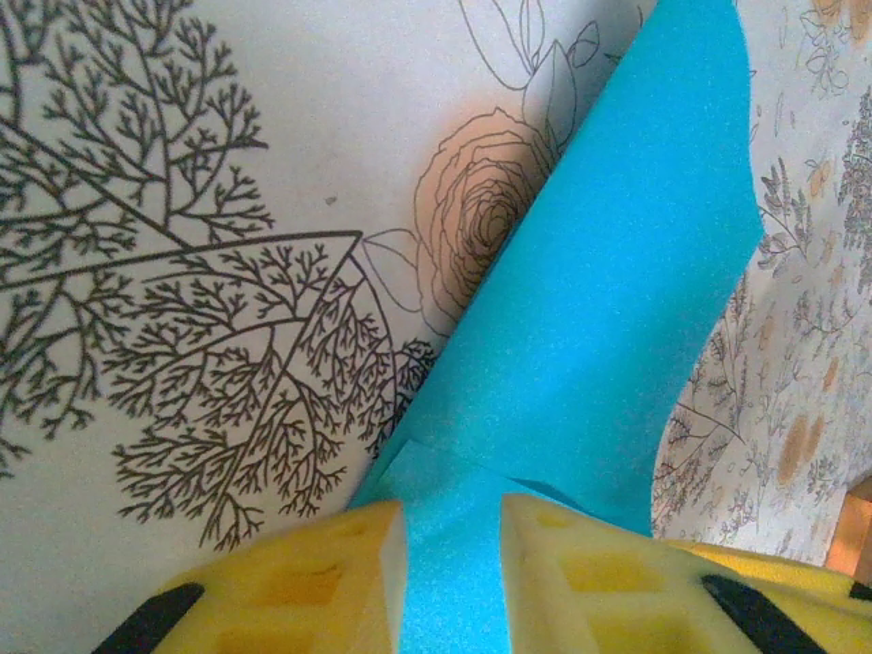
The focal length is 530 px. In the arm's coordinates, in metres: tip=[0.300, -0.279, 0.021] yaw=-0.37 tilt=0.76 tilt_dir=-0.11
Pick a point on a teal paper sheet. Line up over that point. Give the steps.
Teal paper sheet: pixel (549, 394)
Going straight down, the gripper lands at: (434, 511)
Gap right in the picture: about 0.030 m
Gap up in the picture: about 0.015 m
Picture right, in the arm's axes = (cos(yaw), sin(yaw)) = (cos(-0.37), sin(-0.37)) = (0.932, -0.362)
Picture up, in the arm's axes = (-sin(yaw), cos(yaw)) = (0.362, 0.932)
Move = gap right * picture right + gap up * picture up = 0.030 * (0.932, -0.362) + 0.015 * (0.362, 0.932) = (0.033, 0.003) m
Goal = tip + move = (0.300, -0.279) + (0.033, 0.003) = (0.333, -0.276) m
Distance to move = sqrt(0.033^2 + 0.003^2) = 0.033 m
Lined up before moving (within 0.02 m)? 0.033 >= 0.02, so no
